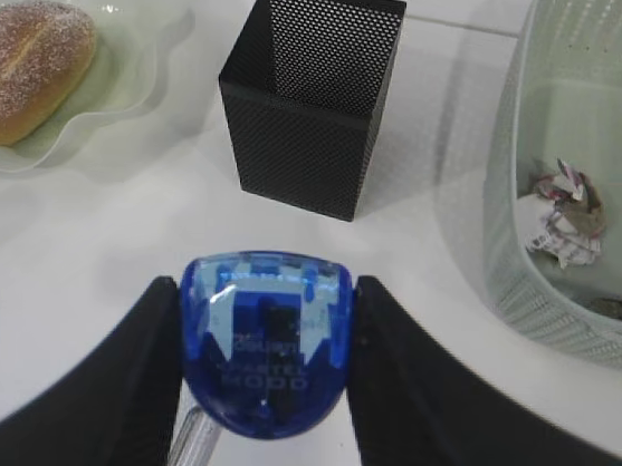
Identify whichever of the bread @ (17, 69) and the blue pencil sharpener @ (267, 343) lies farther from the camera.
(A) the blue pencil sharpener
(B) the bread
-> B
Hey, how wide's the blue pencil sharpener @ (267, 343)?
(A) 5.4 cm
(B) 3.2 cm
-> B
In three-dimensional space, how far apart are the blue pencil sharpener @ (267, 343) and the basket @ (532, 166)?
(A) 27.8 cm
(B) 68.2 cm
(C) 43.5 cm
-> A
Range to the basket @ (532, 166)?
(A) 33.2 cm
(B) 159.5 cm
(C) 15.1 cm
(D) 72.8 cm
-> A
